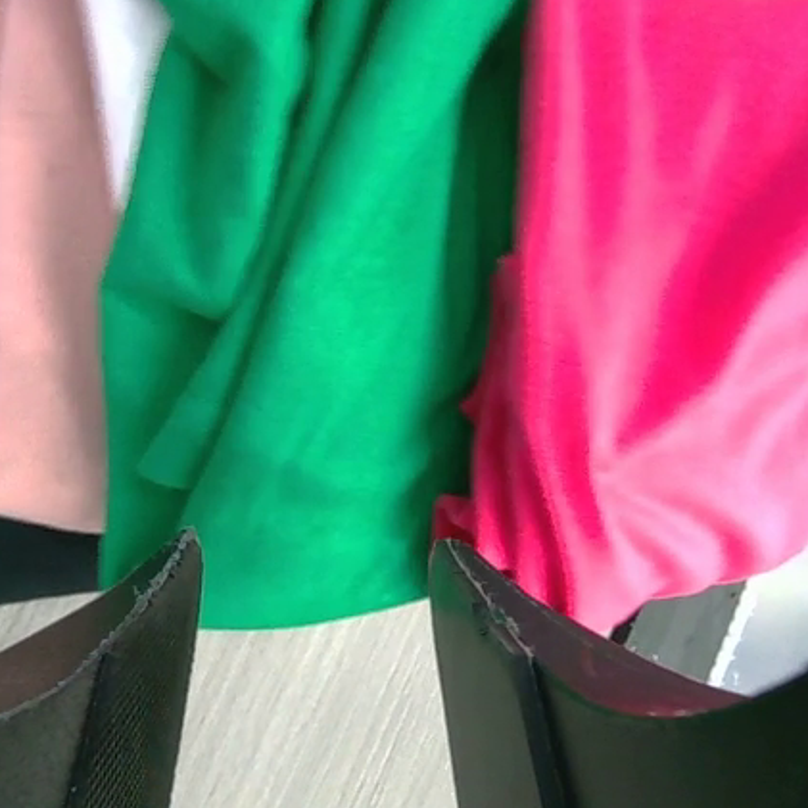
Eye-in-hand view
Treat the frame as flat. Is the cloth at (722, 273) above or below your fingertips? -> above
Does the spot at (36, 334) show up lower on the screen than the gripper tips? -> no
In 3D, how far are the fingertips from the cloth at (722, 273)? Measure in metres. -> 0.114 m
